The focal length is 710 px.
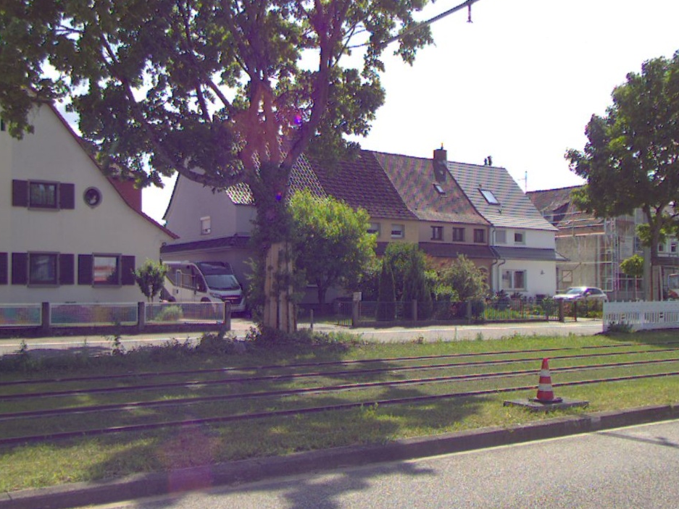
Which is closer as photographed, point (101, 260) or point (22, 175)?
point (22, 175)

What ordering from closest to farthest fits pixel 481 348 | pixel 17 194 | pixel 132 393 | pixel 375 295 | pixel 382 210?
1. pixel 132 393
2. pixel 481 348
3. pixel 17 194
4. pixel 375 295
5. pixel 382 210

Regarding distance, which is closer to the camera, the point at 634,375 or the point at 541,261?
the point at 634,375

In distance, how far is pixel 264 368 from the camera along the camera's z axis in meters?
12.8

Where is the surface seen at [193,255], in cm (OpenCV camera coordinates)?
(-769, 7, 3693)

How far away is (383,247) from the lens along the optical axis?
35111mm

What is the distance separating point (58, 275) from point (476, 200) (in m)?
31.2

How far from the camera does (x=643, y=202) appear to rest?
27919mm

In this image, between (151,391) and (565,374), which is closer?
(151,391)

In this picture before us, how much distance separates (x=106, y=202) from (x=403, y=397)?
22235 mm

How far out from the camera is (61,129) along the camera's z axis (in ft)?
91.3

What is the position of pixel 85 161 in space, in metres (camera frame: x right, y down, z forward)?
(-10.43, -3.67, 28.35)

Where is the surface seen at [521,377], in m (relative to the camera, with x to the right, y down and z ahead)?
(2.94, 1.95, 12.11)

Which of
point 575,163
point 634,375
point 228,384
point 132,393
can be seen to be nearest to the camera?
point 132,393

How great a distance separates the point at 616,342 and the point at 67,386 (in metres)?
14.7

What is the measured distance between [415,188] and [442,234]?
3.68 m

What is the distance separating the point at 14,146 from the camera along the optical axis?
26678 millimetres

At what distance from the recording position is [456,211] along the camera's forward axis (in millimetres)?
47844

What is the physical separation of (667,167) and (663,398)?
18.6 meters

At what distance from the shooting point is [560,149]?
29.1 meters

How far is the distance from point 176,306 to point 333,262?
9.12 meters

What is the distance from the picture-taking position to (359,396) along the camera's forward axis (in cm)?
944

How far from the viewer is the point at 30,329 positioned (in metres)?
21.2
